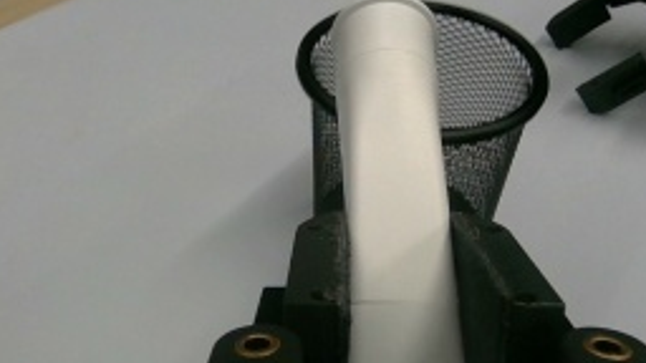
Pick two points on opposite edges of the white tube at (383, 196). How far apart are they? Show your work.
Real span ~ 2.3 cm
Endpoints: (346, 198), (444, 193)
Apparent span = sqrt((444 - 346)**2 + (198 - 193)**2) = 98 px
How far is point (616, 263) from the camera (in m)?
0.262
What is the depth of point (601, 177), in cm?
30.3
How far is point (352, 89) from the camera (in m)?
0.158
